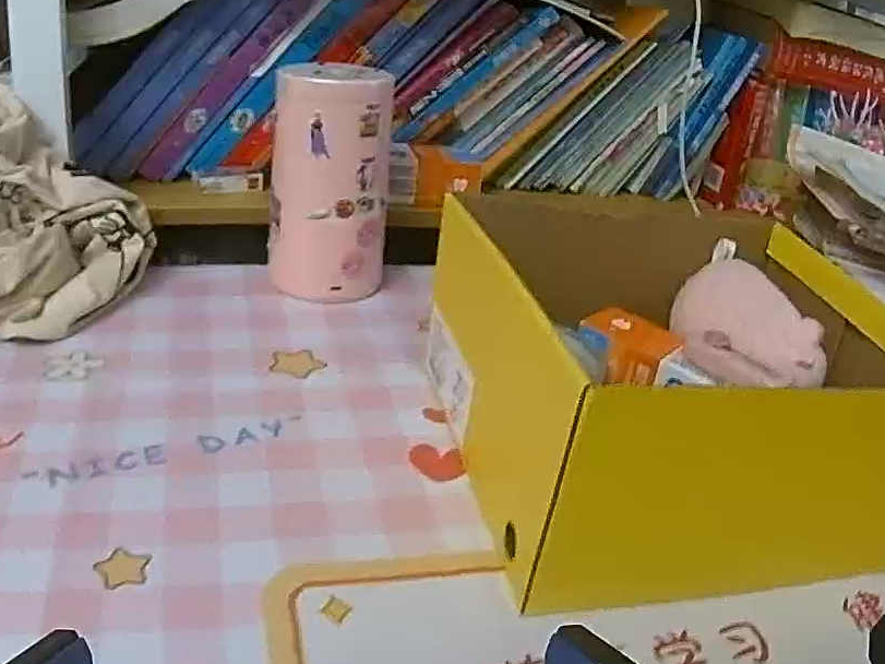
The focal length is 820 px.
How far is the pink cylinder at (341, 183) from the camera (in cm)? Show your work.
Actual size ~ 8.3 cm
Endpoints: (271, 181), (390, 186)
Apparent size = sqrt((390 - 271)**2 + (186 - 181)**2) = 119 px
Depth = focal length * actual size / apparent size = 820 * 8.3 / 119 = 57.2 cm
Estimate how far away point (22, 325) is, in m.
0.51
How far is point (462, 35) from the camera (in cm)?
63.2
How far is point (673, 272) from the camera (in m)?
0.48
